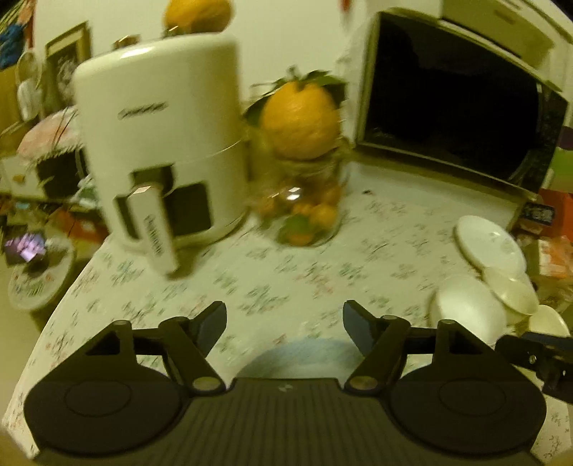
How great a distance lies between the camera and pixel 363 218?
18.02 inches

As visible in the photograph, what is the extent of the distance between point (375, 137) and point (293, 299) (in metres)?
0.30

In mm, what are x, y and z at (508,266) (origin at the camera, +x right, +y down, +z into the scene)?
(441, 46, 382)

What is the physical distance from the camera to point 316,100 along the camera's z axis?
27.8 cm

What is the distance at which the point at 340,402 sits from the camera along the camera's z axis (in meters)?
0.05

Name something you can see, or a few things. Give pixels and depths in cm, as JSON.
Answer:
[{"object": "floral-cloth bench", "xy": [286, 280], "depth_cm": 34.6}]

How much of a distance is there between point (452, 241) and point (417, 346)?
0.44 metres

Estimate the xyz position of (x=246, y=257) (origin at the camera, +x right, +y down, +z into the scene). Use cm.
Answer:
(-5.2, 1.9, 36.9)

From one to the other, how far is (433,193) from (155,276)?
21.54 inches

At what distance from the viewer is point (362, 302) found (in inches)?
12.81

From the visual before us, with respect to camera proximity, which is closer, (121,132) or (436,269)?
(121,132)

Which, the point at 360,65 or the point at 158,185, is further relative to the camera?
the point at 360,65

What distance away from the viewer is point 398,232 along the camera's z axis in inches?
17.25

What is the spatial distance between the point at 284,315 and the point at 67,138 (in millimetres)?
804

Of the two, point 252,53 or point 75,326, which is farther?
point 252,53

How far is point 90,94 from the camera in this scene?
0.21m

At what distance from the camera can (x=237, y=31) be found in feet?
1.67

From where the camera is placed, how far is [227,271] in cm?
35.1
